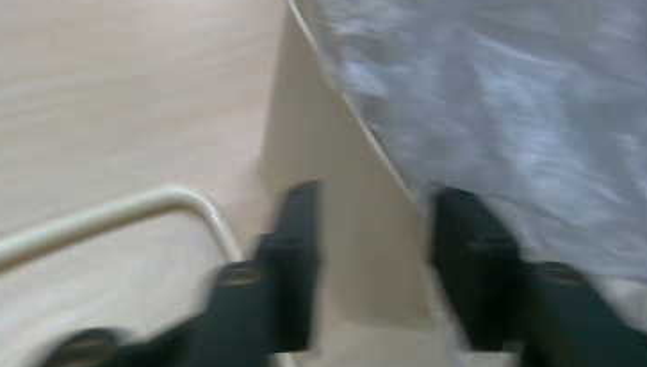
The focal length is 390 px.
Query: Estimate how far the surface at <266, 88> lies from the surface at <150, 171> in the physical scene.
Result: 0.099 m
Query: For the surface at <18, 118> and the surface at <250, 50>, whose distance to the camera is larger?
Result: the surface at <250, 50>
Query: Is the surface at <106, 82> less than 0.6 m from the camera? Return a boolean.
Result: true
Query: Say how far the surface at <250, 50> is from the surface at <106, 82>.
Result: 0.099 m
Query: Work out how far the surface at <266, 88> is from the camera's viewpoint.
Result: 0.282 m
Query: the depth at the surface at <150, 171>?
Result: 0.236 m
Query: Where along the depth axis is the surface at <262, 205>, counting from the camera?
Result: 0.248 m
